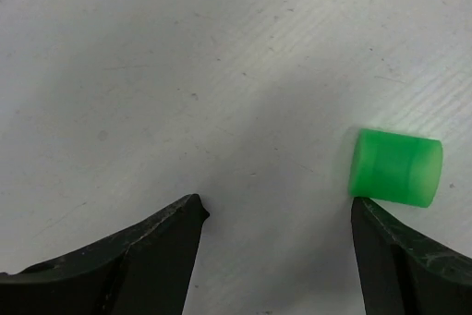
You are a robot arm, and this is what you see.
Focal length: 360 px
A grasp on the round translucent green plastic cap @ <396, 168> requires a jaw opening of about 32 millimeters.
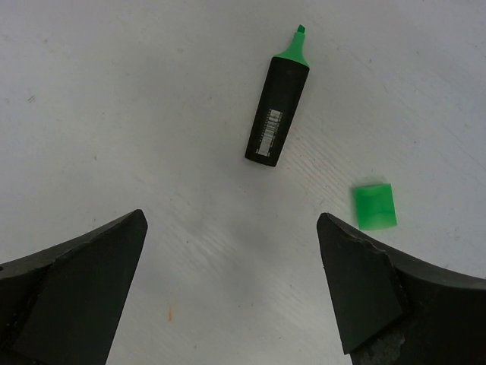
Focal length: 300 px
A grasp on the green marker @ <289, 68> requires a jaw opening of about 26 millimeters.
